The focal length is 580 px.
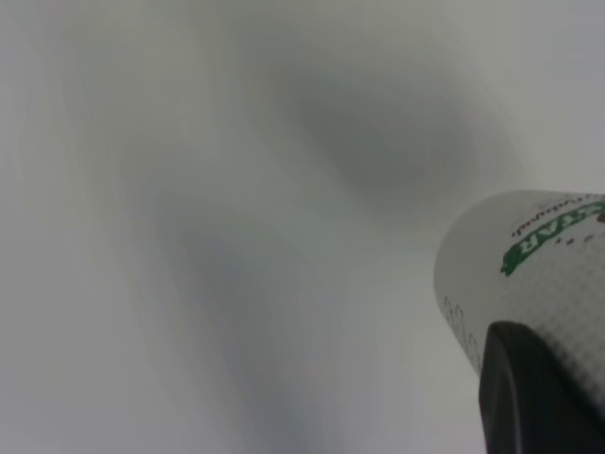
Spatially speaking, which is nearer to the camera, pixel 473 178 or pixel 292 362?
pixel 473 178

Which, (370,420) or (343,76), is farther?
(370,420)

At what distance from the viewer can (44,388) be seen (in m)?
0.32

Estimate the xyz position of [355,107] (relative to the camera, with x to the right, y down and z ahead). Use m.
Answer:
(0.023, -0.061, 0.279)

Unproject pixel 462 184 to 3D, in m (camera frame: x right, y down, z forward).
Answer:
(0.075, -0.024, 0.283)

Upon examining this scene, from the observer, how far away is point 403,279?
29.5cm

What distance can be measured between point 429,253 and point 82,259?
178 mm

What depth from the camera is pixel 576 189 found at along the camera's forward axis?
28.1cm

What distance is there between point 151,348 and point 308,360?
0.274 feet

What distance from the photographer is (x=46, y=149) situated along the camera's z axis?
0.29 m

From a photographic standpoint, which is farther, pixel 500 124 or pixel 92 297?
pixel 92 297

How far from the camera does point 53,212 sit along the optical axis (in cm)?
29.8

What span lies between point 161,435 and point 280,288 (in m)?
0.11

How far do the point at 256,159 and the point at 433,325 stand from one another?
0.12 m

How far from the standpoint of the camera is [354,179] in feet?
0.94

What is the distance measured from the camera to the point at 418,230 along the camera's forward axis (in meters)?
0.29

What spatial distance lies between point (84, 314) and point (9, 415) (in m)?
0.07

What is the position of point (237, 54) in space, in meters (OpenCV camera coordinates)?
(-0.034, -0.085, 0.276)

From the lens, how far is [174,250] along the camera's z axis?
0.30 m

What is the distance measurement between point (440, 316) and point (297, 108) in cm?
12.8

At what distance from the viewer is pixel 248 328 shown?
11.98 inches
